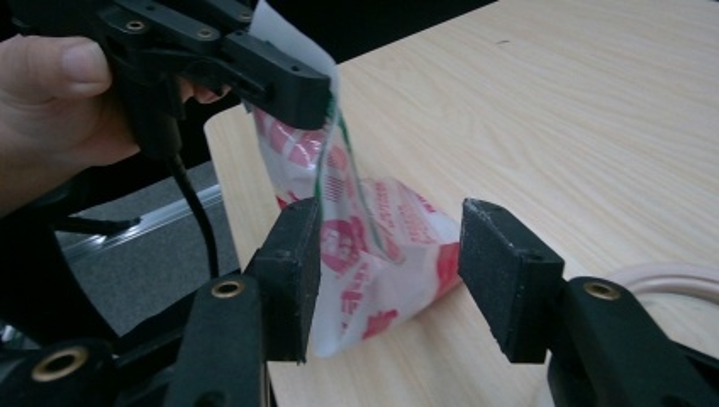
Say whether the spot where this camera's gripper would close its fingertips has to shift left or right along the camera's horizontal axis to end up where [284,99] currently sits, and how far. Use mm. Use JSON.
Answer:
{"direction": "left", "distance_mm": 36}

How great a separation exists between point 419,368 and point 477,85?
0.310m

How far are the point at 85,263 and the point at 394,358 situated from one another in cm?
142.5

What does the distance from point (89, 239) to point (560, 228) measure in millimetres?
1572

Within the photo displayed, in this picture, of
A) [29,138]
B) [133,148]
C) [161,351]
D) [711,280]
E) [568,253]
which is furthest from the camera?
[568,253]

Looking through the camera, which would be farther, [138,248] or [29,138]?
[138,248]

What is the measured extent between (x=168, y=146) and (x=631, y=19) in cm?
52.7

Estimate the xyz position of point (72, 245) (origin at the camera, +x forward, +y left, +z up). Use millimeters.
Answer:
(1345, 1055, -154)

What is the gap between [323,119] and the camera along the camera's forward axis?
139 mm

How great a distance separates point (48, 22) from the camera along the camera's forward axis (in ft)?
0.491

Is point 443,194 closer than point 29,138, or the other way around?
point 29,138

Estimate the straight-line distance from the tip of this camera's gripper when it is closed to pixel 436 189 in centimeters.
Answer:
20.7

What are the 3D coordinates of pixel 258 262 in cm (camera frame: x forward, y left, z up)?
(7.2, 2.0, -1.1)

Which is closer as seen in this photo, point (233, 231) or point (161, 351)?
point (161, 351)

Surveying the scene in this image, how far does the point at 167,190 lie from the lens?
1453mm

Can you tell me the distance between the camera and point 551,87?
1.236ft

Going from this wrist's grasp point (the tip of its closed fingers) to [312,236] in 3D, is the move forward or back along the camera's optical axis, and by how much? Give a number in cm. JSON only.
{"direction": "back", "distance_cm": 2.5}

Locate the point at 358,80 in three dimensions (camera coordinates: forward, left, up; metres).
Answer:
(0.465, 0.000, 0.155)

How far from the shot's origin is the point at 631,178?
0.278 metres

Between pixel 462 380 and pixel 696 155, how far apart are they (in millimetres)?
255

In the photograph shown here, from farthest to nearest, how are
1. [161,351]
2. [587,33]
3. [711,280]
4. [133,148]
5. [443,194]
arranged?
[587,33] > [443,194] > [133,148] > [711,280] > [161,351]

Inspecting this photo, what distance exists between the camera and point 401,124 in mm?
383

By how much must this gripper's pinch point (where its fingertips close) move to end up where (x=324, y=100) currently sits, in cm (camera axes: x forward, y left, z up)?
(2.1, 2.1, 4.4)

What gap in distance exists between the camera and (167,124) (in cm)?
20.1

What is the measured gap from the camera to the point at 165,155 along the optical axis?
0.704 ft

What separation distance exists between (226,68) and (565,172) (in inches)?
10.65

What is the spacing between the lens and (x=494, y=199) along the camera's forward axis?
29.1 centimetres
